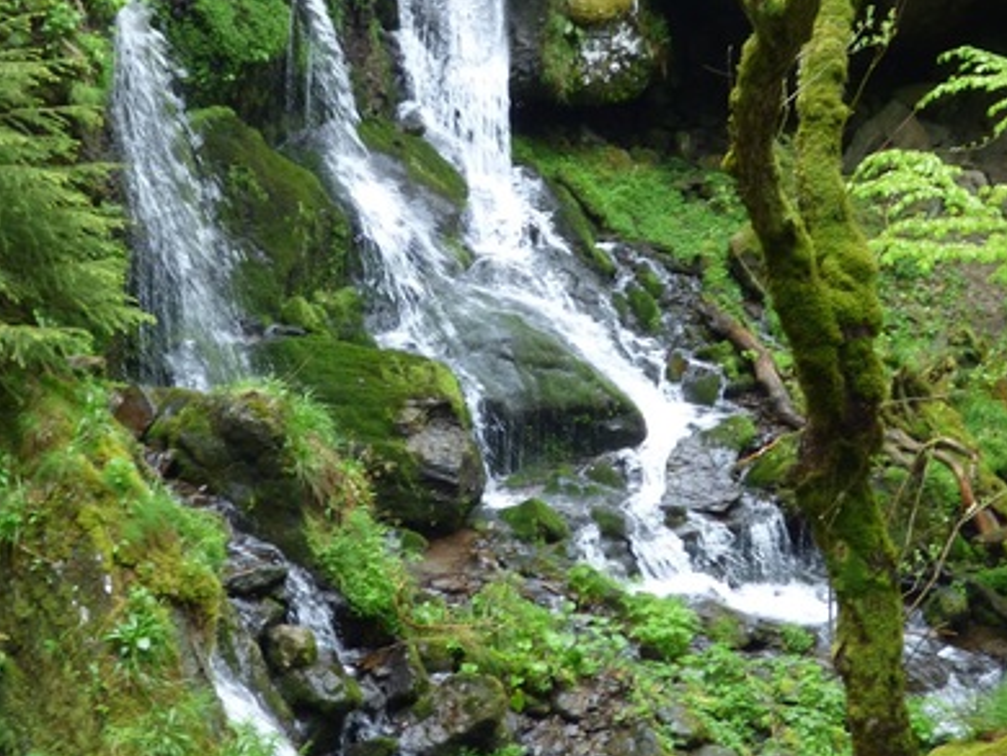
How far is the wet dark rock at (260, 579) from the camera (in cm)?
678.1
